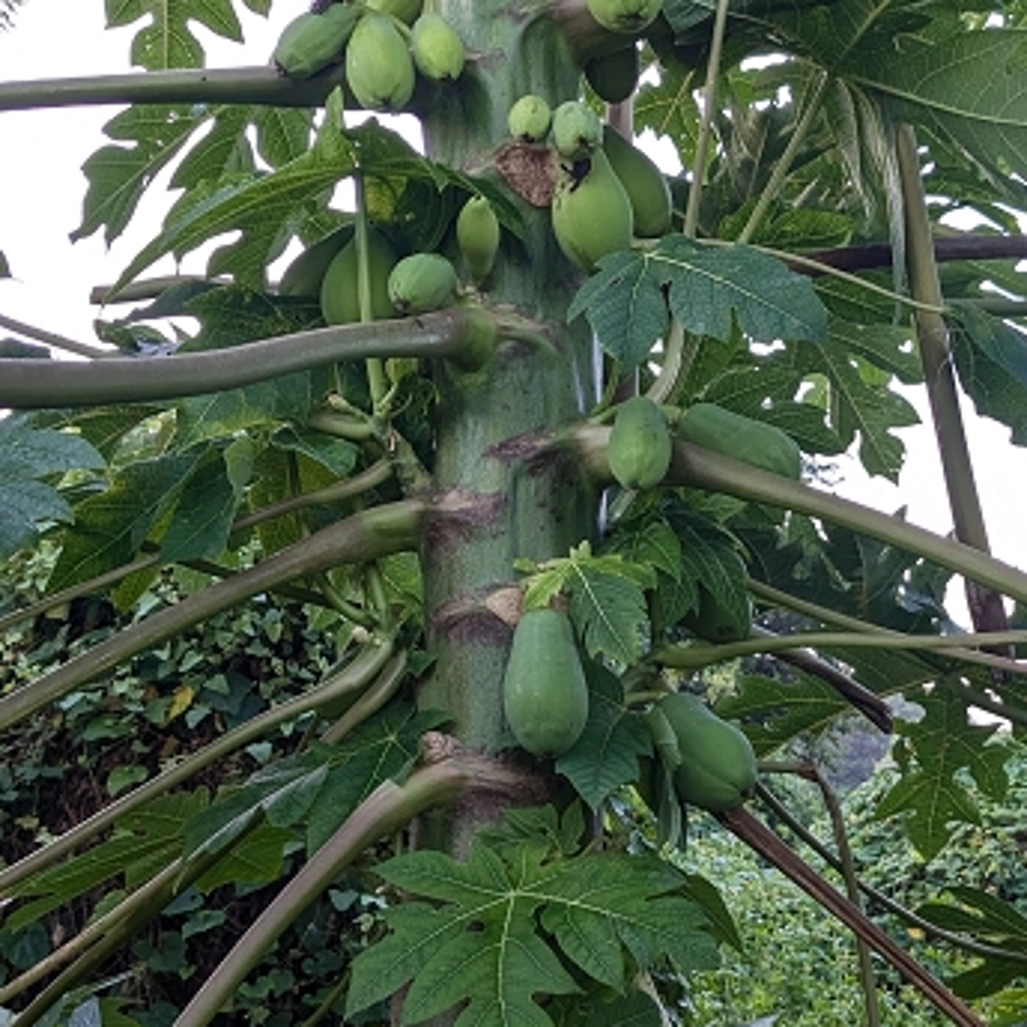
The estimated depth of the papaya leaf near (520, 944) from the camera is 1.89m.
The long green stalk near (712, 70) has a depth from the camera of 2.08m.
